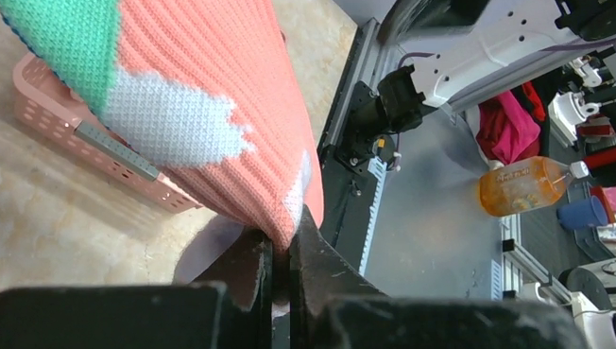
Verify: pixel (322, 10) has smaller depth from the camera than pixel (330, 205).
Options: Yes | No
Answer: No
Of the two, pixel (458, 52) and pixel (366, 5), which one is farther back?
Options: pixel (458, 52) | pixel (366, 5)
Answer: pixel (366, 5)
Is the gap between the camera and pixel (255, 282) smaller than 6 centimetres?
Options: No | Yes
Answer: No
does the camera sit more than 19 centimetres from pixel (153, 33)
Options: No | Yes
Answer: No
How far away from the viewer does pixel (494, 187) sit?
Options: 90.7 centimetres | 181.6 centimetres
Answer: 90.7 centimetres
